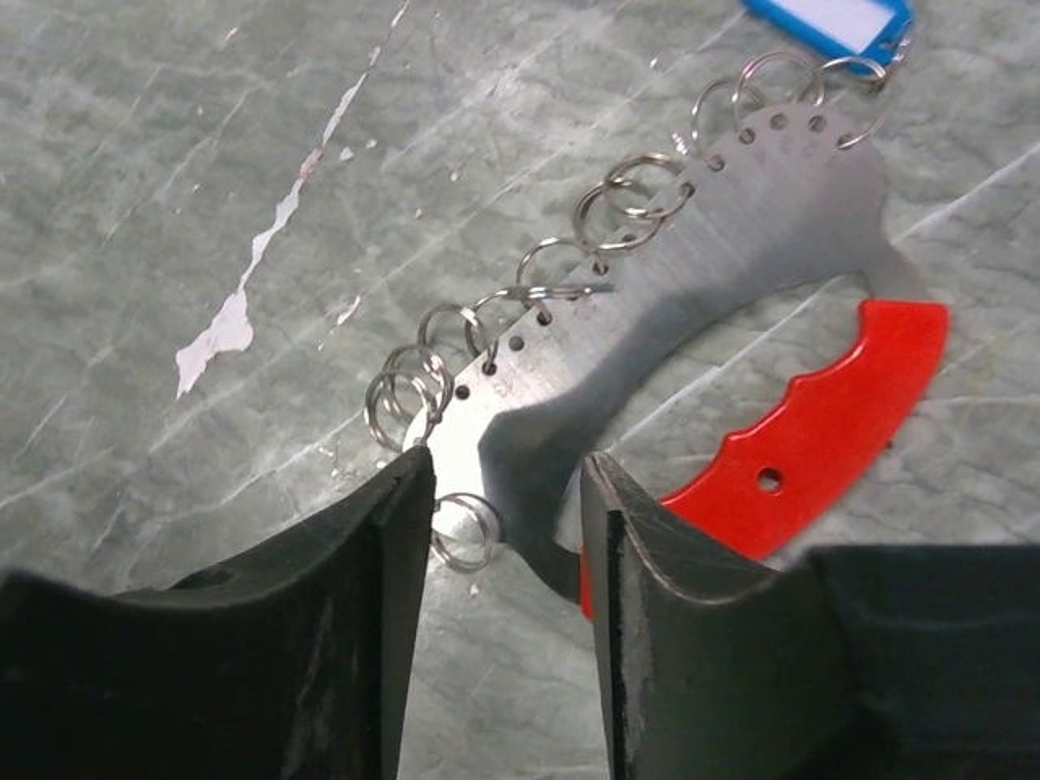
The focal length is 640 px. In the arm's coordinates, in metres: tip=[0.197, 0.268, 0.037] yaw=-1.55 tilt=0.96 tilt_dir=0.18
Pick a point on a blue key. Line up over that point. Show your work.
Blue key: at (839, 28)
Going straight down, the gripper lands at: (543, 452)
Offset right in the image ≈ 0.078 m
Offset up in the image ≈ 0.111 m
Image right, in the arm's axes = (cos(yaw), sin(yaw)) = (cos(-1.55), sin(-1.55)) = (0.021, -1.000)
Image up, in the arm's axes = (-sin(yaw), cos(yaw)) = (1.000, 0.021)
Move = offset right × image right + offset up × image up = 0.078 × (0.021, -1.000) + 0.111 × (1.000, 0.021) = (0.113, -0.076) m
Goal = tip + move = (0.197, 0.268) + (0.113, -0.076) = (0.310, 0.192) m
Length of the move = √(0.113² + (-0.076)²) = 0.136 m
Lined up before moving (within 0.02 m)? 0.136 ≥ 0.02, so no
